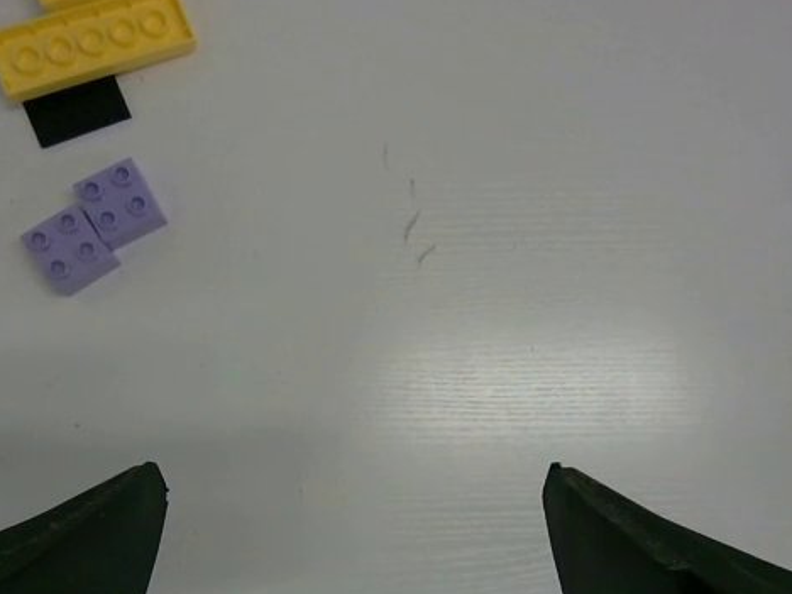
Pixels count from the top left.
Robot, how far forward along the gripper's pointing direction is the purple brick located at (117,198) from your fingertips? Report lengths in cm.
20.0
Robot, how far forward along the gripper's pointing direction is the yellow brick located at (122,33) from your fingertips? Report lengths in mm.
272
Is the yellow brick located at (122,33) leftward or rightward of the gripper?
left
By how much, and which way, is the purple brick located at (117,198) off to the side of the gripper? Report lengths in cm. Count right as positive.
-12.0
